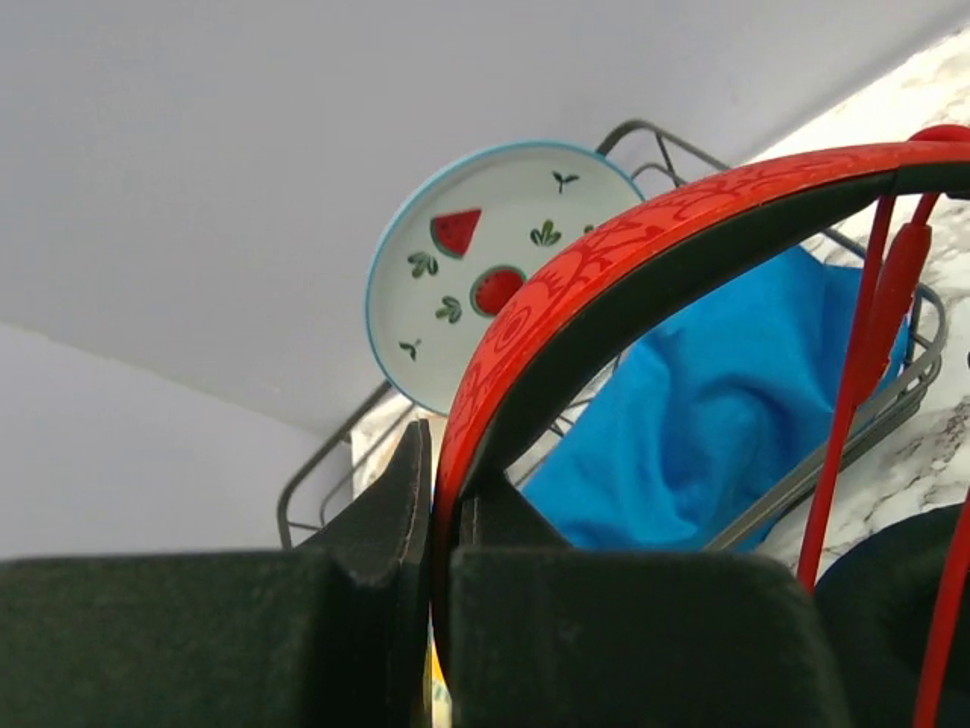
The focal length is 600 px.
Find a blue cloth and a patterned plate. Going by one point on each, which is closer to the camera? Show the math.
Blue cloth: pixel (719, 401), depth: about 27.4 cm
Patterned plate: pixel (500, 211), depth: about 36.9 cm
Compare the depths: 27.4 < 36.9
Closer: blue cloth
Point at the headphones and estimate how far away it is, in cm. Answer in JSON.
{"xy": [682, 243], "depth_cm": 9.0}
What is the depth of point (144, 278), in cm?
46.2
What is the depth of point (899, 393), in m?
0.276
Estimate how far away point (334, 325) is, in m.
0.540
